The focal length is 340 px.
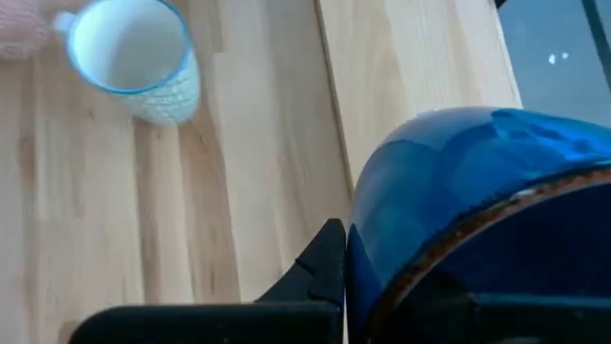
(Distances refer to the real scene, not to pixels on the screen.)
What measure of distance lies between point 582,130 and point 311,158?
30.0cm

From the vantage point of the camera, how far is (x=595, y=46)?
148.4 cm

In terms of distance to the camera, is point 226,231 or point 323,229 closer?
point 323,229

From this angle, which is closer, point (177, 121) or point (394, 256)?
point (394, 256)

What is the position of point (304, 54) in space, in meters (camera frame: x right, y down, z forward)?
(-0.001, -0.134, 0.390)

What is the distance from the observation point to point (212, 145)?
14.09 inches

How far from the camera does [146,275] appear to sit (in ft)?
1.07

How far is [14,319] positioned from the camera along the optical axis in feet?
1.01

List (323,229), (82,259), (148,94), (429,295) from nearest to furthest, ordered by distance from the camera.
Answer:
1. (429,295)
2. (323,229)
3. (148,94)
4. (82,259)

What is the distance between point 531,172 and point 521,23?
179.5 cm

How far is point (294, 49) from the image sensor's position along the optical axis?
390 mm

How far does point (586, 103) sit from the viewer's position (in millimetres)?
1413

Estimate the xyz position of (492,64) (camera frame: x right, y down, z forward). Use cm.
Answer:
(20.3, -11.7, 36.1)

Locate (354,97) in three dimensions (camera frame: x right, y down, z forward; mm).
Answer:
(49, -74, 337)

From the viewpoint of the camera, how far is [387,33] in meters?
0.36

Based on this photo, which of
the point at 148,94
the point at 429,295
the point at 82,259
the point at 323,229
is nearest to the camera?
the point at 429,295

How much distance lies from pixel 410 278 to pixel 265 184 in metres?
0.30

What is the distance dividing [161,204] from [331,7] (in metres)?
0.26

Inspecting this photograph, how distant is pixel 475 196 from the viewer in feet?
0.20

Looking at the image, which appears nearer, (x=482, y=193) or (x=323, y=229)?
(x=482, y=193)

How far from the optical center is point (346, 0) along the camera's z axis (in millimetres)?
357

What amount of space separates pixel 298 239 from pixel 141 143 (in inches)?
7.31

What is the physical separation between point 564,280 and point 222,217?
0.949ft
